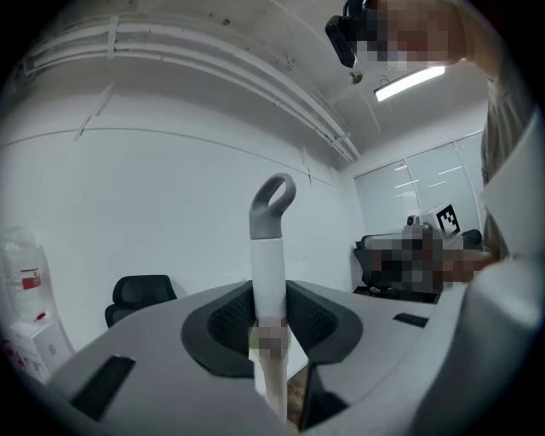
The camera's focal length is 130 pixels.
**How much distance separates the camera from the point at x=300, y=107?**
Close to 4.1 ft.

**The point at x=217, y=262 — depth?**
I'd estimate 2.7 ft.

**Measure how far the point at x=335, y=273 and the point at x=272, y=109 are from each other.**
9.1 ft

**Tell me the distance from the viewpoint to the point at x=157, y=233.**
It's 2.0 ft away.

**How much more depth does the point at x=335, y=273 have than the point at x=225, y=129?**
I'd say 2.0 ft.

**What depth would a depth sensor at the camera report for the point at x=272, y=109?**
Roughly 5.7 ft from the viewpoint.

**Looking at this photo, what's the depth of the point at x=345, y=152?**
Depth: 7.1 ft.

